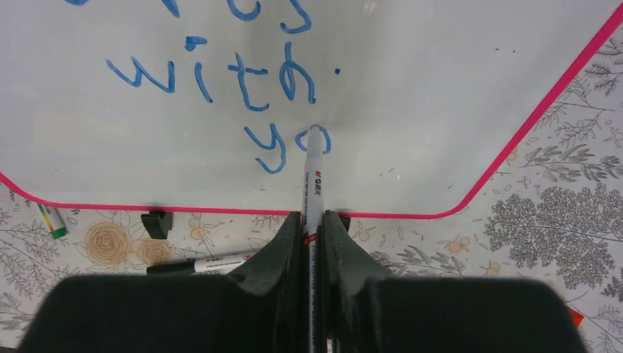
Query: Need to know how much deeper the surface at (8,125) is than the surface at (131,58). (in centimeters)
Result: Something like 3.4 centimetres.
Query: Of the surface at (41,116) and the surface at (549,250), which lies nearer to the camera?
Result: That would be the surface at (41,116).
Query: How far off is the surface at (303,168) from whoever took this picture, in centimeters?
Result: 21.9 centimetres or so.
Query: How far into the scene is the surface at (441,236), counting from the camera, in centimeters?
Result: 30.0 centimetres or so.
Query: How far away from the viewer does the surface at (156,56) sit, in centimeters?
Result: About 14.8 centimetres from the camera.
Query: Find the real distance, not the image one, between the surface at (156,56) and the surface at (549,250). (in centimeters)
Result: 36.7 centimetres or so.
